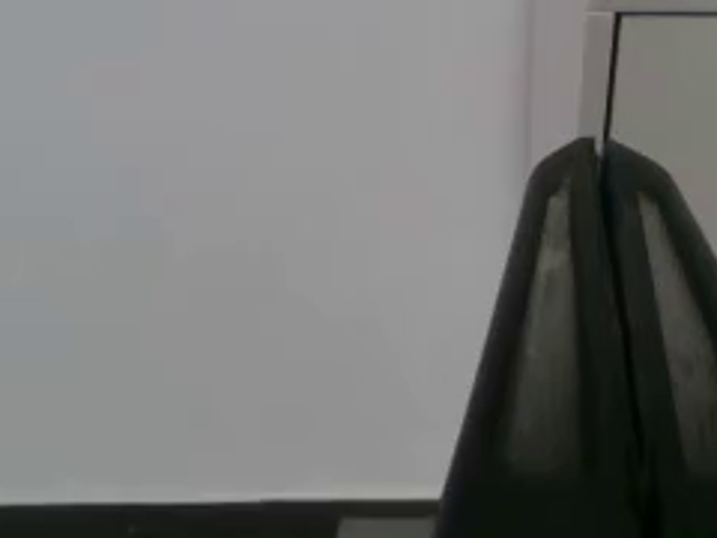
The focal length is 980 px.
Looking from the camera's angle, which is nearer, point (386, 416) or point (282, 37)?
point (282, 37)

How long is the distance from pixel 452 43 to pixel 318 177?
14.3cm

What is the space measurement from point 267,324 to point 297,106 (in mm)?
208

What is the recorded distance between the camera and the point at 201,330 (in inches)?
31.62

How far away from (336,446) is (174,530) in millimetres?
195

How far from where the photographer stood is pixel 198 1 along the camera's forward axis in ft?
2.017

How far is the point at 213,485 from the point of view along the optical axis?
37.04 inches

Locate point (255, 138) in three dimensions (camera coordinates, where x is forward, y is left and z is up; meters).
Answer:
(0.678, 0.069, 0.090)

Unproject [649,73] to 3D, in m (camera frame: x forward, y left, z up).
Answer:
(0.302, -0.094, 0.064)

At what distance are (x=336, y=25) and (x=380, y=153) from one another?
10.0 cm

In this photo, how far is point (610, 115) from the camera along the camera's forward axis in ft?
1.032

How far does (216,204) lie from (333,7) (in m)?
0.182

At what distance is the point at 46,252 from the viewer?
761mm

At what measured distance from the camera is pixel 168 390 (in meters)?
0.855

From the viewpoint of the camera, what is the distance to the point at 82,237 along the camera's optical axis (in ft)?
2.452

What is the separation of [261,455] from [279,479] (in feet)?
0.123

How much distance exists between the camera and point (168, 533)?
0.978m

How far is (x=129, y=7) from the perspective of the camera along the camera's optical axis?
62.2 cm

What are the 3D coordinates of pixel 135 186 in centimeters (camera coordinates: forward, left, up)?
(71.2, 15.4, 5.9)
